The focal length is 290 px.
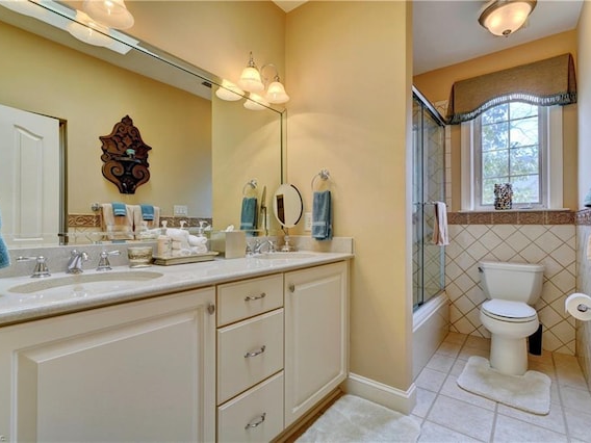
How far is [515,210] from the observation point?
245cm

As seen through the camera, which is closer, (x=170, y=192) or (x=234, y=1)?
(x=170, y=192)

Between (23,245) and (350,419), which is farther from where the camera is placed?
(350,419)

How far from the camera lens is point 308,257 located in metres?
1.69

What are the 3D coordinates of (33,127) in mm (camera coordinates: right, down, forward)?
(-1045, -377, 1178)

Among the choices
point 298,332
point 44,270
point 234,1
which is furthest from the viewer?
point 234,1

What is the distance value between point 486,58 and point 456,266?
1.95m

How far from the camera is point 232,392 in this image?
114cm

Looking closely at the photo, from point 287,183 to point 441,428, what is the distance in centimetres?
174

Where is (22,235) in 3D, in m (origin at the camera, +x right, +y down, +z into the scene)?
(-1.07, 0.05, 1.15)

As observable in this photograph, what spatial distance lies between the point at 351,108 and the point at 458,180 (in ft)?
5.05

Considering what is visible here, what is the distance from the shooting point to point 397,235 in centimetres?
167

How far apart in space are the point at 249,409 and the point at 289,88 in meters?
2.05

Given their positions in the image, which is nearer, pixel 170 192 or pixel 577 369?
pixel 170 192

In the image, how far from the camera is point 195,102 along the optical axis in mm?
1690

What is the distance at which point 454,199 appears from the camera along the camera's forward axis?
2.76 metres

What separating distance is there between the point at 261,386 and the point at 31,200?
121cm

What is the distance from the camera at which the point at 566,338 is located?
2265 millimetres

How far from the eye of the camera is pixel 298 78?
7.04 ft

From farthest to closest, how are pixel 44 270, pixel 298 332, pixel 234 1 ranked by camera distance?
pixel 234 1 → pixel 298 332 → pixel 44 270

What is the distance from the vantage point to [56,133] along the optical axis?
4.04ft

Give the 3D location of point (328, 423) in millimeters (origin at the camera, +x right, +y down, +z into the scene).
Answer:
(177, 1078, 1534)

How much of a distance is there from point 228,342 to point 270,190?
4.08 ft
